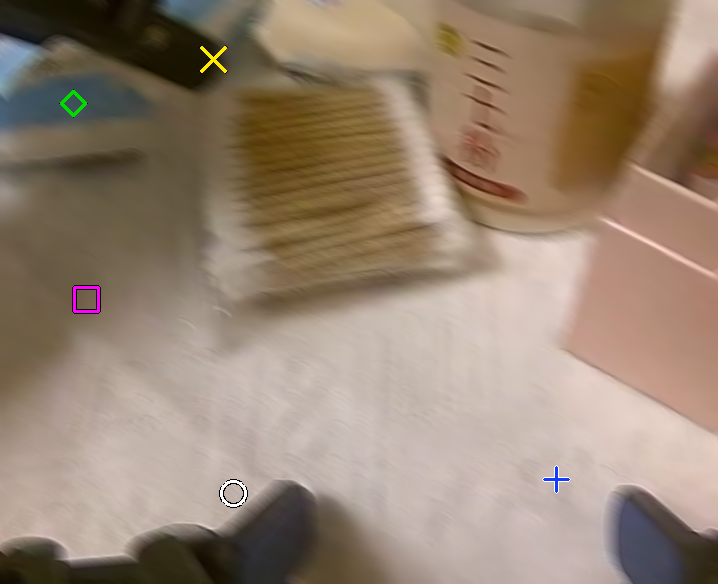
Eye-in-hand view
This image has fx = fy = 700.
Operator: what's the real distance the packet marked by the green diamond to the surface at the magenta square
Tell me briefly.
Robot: Around 7.3 centimetres, point to point.
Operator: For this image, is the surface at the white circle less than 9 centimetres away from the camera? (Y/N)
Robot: N
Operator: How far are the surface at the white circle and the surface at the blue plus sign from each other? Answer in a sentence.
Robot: I get 7.9 centimetres.
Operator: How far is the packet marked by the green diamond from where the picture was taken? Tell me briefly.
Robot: 22.5 centimetres or so.
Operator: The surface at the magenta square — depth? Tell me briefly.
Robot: About 20.4 centimetres from the camera.
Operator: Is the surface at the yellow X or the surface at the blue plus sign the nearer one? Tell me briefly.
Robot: Going with the surface at the blue plus sign.
